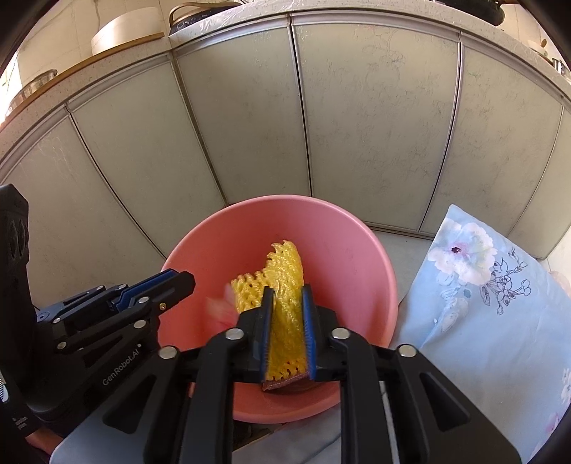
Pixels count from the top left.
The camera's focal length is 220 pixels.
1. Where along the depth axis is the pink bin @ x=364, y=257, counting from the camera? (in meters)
0.200 m
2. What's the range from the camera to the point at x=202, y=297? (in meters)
0.245 m
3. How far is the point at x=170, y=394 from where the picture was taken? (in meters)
0.046 m
